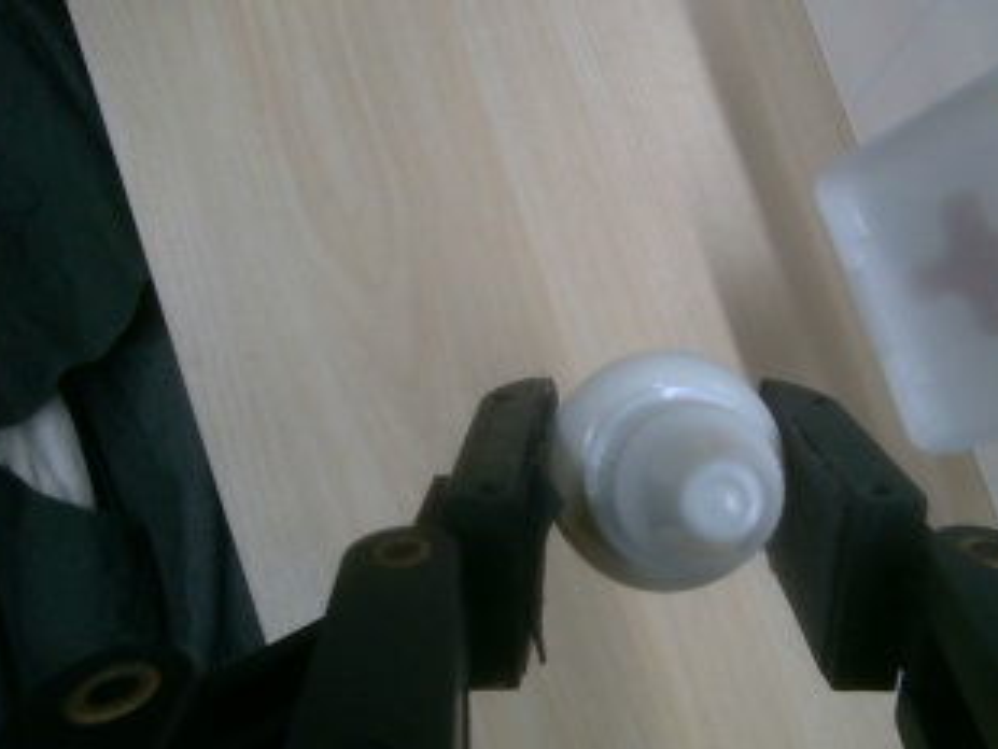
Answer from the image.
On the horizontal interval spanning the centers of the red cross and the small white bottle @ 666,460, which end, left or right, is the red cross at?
right
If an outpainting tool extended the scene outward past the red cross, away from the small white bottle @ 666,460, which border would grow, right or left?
right
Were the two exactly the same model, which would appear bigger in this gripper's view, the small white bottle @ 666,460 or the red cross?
the small white bottle
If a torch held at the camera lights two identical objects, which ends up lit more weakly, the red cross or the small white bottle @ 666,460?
the red cross
